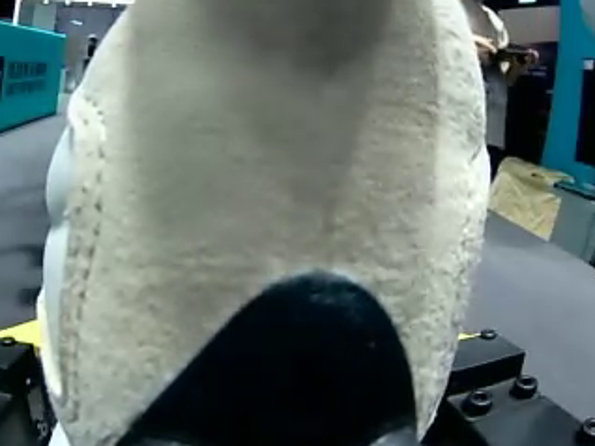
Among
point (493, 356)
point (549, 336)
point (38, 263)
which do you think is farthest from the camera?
point (549, 336)

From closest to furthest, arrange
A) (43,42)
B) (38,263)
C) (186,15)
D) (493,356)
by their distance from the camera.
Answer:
(186,15) → (493,356) → (38,263) → (43,42)

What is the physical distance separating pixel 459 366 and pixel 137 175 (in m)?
0.071

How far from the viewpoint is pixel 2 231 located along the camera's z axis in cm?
17.9

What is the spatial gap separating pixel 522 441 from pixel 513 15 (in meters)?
4.399

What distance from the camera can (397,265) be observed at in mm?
49

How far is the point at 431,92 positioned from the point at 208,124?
0.097 feet

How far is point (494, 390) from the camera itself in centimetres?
7.1

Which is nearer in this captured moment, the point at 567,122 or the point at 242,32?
the point at 242,32

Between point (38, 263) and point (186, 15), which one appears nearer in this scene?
point (186, 15)

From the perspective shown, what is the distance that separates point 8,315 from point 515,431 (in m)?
0.163

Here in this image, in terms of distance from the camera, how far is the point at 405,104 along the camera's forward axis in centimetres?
4.9

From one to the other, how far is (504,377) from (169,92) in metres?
0.087

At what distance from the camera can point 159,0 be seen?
4.4 cm

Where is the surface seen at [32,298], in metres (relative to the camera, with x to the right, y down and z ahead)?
(-0.109, 0.035, 0.138)

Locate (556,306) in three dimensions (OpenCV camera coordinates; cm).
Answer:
(17.8, 6.1, 22.5)

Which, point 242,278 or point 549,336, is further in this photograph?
point 549,336

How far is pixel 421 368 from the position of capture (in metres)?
0.052

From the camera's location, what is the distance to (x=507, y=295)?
0.234 m

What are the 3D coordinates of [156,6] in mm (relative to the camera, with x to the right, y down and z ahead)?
(-18, -28, 44)

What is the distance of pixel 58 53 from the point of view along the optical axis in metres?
0.514

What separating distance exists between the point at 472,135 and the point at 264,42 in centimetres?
3.2

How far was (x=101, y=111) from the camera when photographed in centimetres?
4.5
